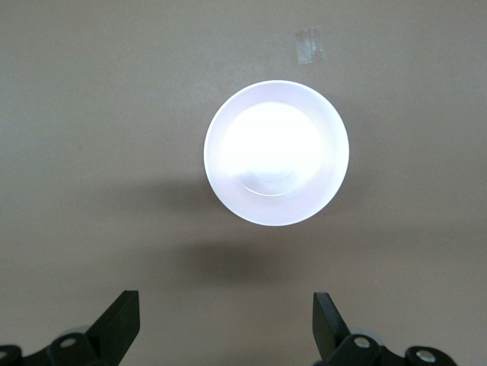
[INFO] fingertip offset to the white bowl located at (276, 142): 39 mm right, 93 mm up and 126 mm forward
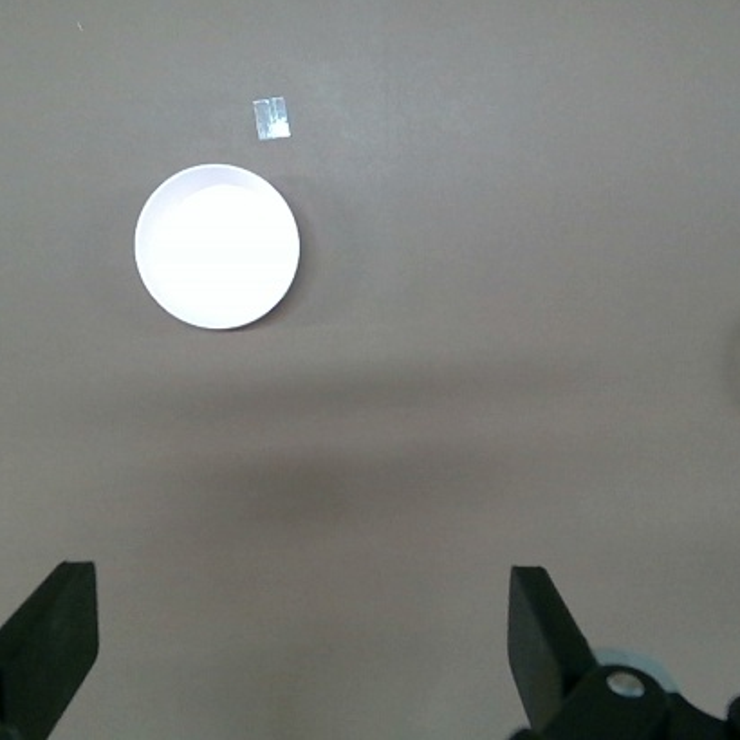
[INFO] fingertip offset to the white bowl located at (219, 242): 93 mm left, 84 mm up and 391 mm forward
